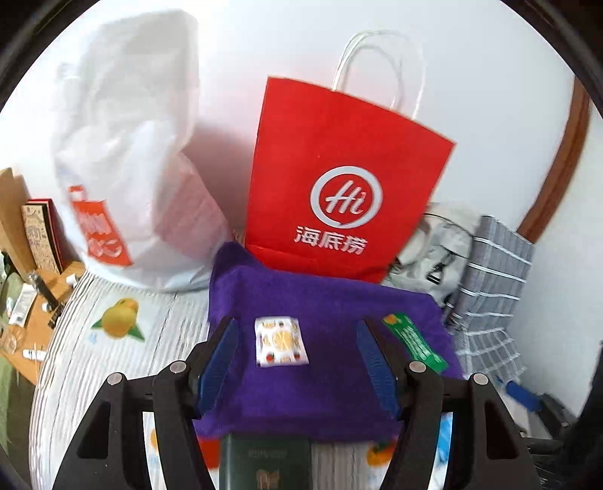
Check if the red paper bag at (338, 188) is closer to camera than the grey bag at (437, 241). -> yes
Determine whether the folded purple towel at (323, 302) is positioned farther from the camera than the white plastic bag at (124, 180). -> yes
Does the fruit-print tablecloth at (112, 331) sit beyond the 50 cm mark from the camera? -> no
